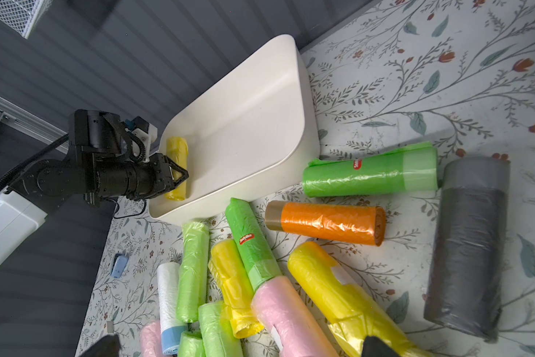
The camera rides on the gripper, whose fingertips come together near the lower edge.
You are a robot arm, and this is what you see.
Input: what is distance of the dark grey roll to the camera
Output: About 20.8 centimetres.
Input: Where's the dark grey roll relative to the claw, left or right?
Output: Right.
